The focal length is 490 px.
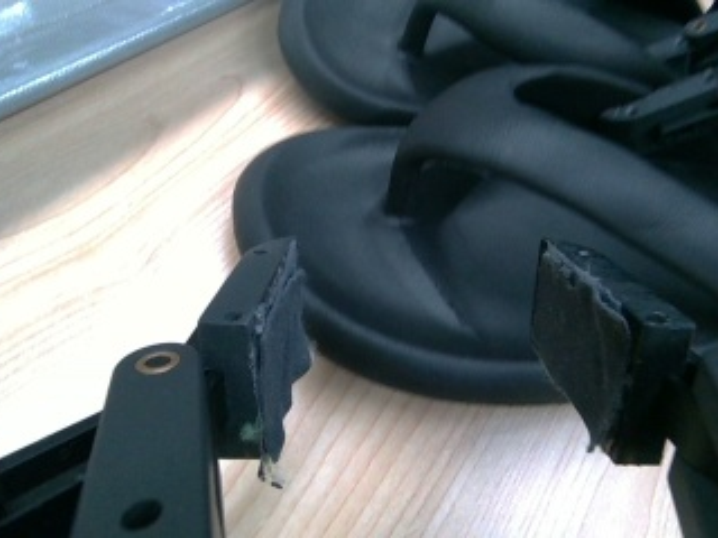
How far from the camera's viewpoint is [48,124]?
17.8 centimetres

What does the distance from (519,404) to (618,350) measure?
95 millimetres

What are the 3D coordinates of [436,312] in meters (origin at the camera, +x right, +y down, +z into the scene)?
(0.025, 0.014, 0.159)

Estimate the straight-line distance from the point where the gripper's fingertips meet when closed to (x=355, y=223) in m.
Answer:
0.067

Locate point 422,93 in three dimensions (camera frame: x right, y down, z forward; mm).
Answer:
(29, -79, 219)

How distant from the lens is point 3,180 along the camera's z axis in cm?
16.4

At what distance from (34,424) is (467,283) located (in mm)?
136

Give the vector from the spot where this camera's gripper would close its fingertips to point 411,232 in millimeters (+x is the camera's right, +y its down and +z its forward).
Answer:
(6, -15, 63)

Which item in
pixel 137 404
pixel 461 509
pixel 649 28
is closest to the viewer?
pixel 137 404

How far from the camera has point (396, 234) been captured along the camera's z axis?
173mm

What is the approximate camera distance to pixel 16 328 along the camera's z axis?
14.5cm

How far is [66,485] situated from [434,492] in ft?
0.389

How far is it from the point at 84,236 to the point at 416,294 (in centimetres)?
11.2

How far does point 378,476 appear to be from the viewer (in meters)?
0.153

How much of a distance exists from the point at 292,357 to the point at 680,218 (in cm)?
12.2

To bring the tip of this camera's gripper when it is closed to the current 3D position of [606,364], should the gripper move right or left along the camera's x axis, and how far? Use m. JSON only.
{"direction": "right", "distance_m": 0.028}

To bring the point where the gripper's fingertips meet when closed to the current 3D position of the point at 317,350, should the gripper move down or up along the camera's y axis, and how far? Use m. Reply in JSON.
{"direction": "down", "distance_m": 0.026}

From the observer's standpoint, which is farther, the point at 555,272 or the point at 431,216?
the point at 431,216

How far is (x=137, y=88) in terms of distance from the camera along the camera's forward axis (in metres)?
0.196

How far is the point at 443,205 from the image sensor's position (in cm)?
17.7

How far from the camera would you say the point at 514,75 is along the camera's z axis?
17.2 centimetres

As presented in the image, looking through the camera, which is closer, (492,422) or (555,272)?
(555,272)

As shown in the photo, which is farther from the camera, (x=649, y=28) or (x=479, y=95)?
(x=649, y=28)

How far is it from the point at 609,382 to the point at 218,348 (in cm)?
6.2

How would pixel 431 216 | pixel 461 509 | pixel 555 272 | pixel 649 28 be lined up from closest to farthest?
pixel 555 272, pixel 461 509, pixel 431 216, pixel 649 28

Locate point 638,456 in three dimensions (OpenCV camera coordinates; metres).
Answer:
(0.045, 0.030, 0.077)

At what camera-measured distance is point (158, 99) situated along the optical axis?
7.71 inches
